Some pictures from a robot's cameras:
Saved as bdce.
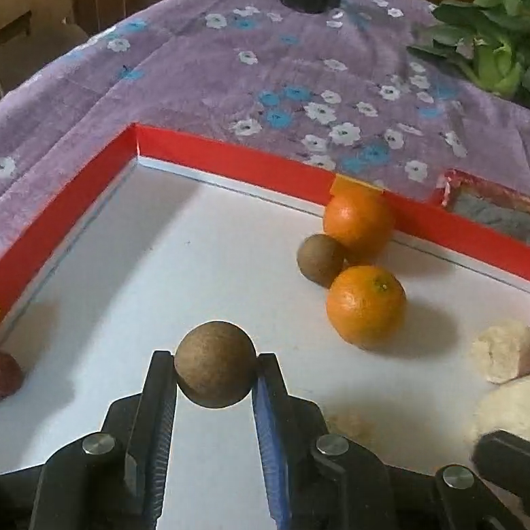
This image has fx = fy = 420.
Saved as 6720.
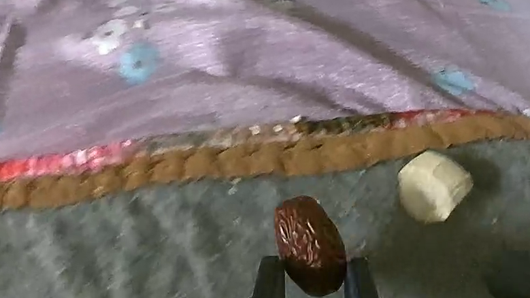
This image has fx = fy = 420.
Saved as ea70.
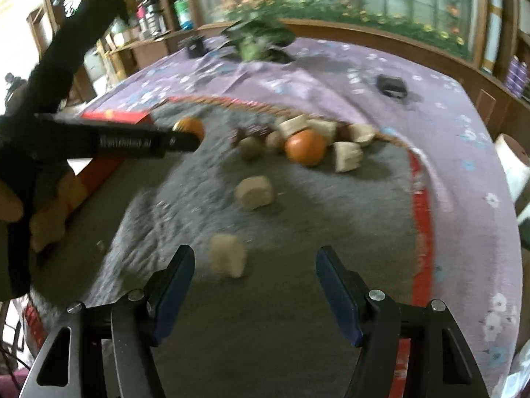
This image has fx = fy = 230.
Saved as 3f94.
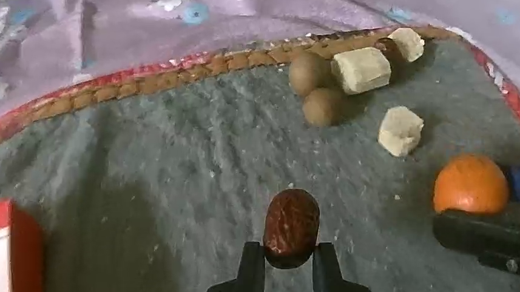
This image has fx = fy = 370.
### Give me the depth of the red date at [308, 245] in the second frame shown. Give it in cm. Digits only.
11.7

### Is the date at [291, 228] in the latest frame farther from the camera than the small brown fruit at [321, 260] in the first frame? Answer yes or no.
No

